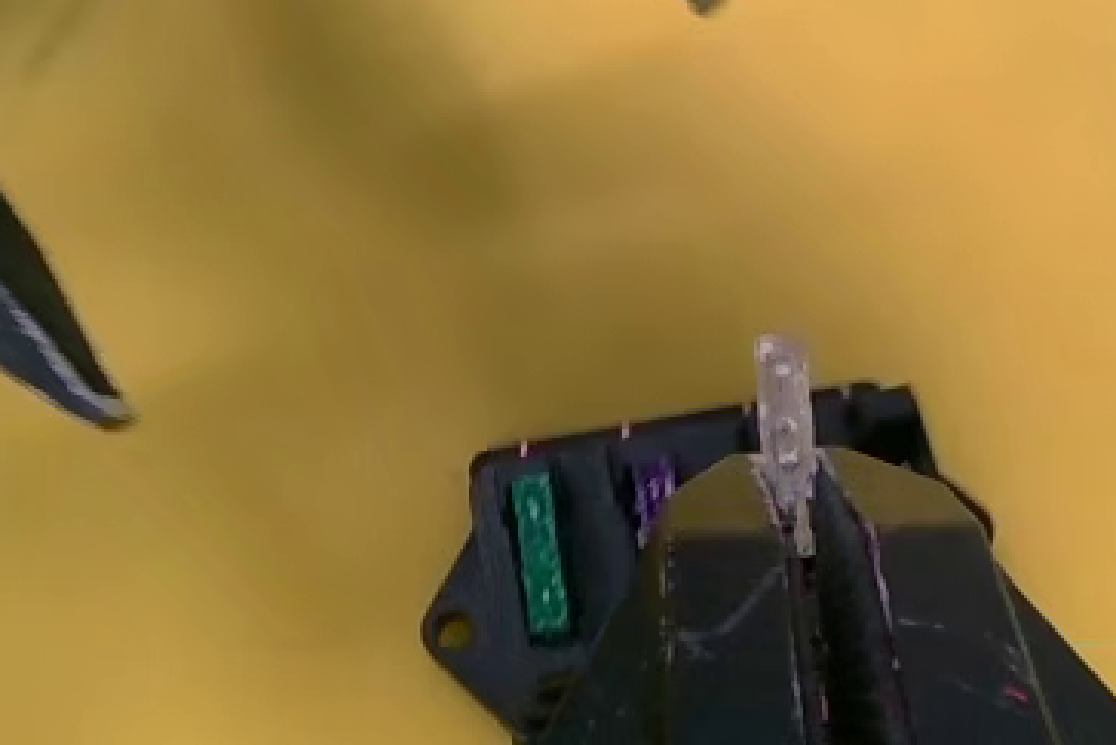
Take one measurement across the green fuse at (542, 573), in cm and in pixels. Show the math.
Real size ≈ 2.3 cm
Endpoints: (528, 477), (552, 638)
Size in the image = sqrt((552 - 528)^2 + (638 - 477)^2) = 163 px
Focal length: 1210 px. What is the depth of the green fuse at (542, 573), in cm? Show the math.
Depth = focal length * real size / size in the image = 1210 * 2.3 / 163 = 17.1 cm
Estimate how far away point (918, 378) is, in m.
0.193
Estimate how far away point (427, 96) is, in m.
0.208
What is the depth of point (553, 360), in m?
0.190
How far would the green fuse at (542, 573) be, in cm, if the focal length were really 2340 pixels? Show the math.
Depth = focal length * real size / size in the image = 2340 * 2.3 / 163 = 33.0 cm
